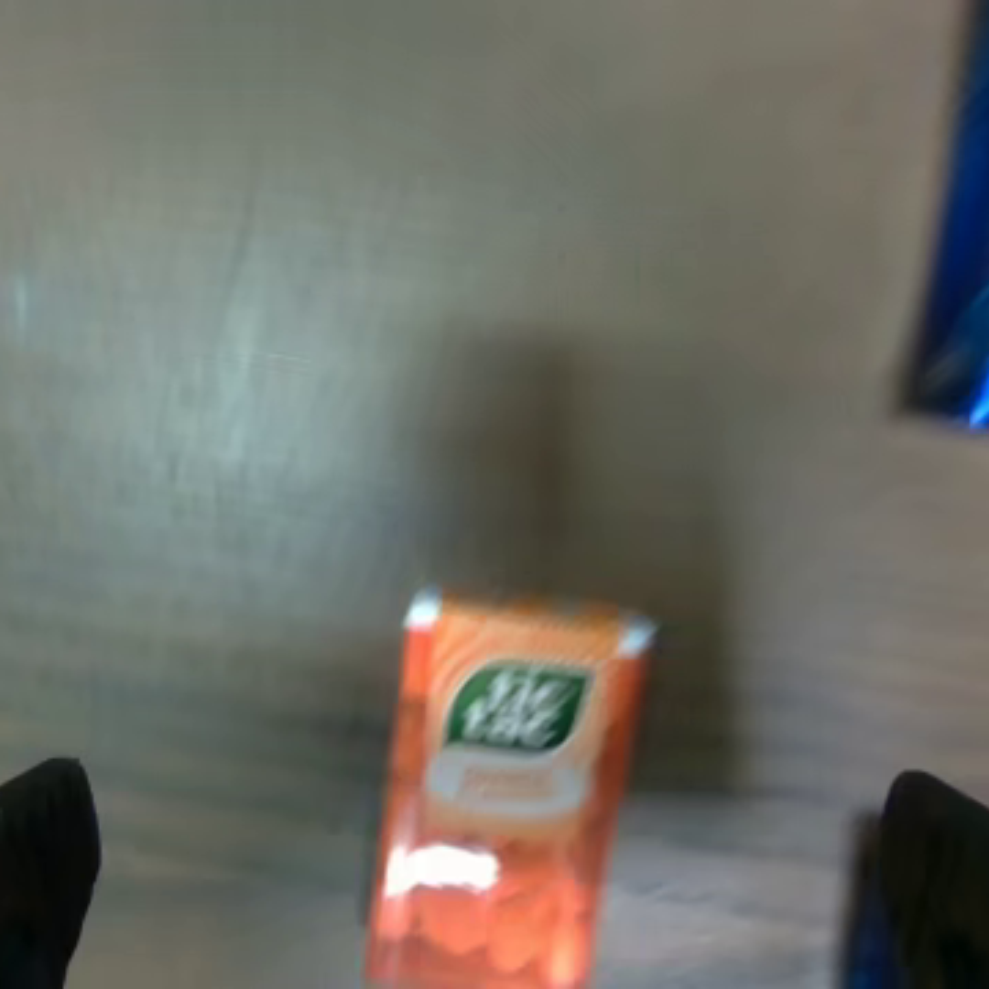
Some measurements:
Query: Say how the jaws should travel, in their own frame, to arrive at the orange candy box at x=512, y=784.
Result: Right 0.5cm, then down 2.7cm, then forward 3.4cm
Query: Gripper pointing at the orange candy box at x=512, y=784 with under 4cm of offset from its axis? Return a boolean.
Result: True
